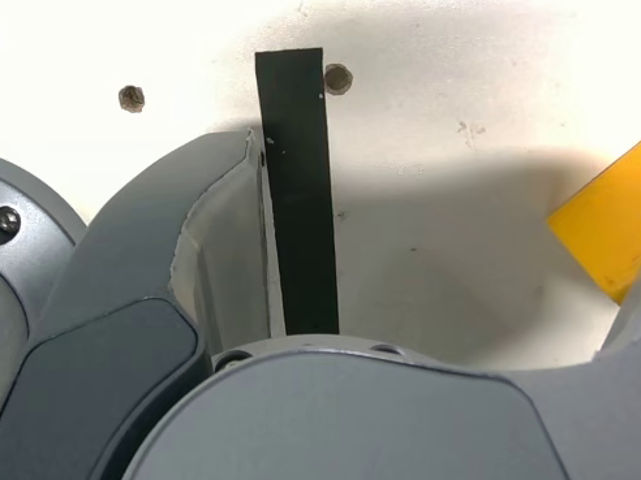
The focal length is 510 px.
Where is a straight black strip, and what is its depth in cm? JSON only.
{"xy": [289, 74], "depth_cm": 15.2}
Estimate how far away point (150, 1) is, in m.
0.148
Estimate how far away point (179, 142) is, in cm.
16.5
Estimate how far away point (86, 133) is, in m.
0.168
